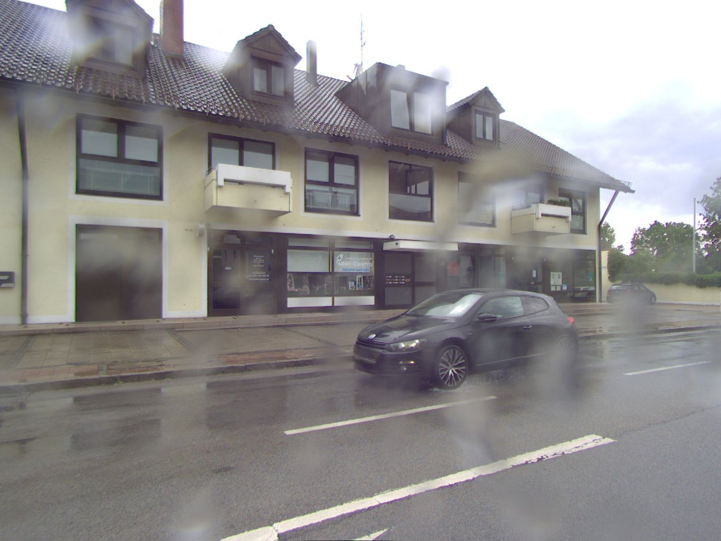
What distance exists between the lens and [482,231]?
19.6m

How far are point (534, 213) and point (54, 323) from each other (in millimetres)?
17809

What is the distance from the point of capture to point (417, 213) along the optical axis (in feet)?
61.5

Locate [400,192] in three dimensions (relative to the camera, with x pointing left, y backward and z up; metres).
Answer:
(-1.84, -20.57, 3.44)

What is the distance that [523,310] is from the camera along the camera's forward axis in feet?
25.5

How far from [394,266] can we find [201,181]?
24.8 feet

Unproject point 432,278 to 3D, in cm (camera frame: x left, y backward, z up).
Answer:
(-292, -1816, -30)

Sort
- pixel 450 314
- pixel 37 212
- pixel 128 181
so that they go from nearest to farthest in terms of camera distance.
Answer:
pixel 450 314 < pixel 37 212 < pixel 128 181

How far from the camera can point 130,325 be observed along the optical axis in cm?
1148

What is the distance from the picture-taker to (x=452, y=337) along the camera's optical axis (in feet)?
21.7

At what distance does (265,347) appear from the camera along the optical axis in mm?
9348

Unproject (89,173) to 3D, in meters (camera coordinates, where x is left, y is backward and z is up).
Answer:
(7.52, -12.19, 2.58)

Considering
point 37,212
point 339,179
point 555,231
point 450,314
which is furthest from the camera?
point 555,231

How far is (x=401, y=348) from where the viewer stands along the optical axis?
693 cm

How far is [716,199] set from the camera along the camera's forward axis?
3359 centimetres

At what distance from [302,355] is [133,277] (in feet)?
19.2

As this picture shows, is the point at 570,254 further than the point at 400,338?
Yes

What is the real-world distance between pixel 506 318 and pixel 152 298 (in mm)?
10223

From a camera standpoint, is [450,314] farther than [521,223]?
No

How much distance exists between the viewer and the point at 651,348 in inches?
385

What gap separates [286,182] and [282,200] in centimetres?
54

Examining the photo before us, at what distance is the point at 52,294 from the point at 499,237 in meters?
16.9

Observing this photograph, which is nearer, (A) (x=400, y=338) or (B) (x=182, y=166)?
(A) (x=400, y=338)
